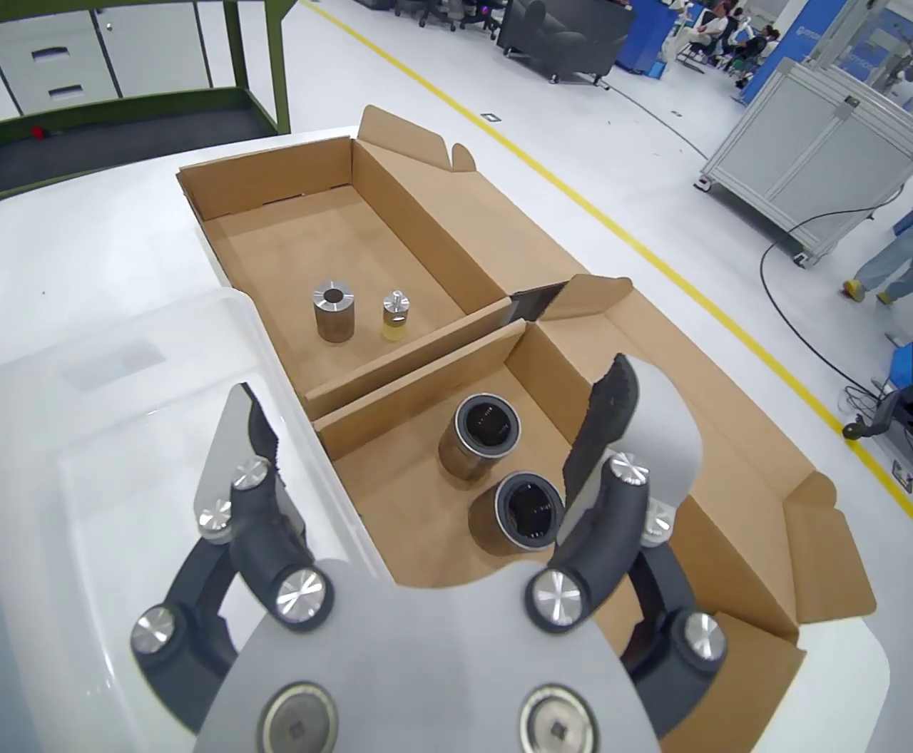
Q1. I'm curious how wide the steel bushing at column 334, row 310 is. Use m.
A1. 0.035m

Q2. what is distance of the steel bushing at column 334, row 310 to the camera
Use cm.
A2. 31.4cm

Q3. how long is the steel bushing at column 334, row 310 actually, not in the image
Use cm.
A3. 6.0cm

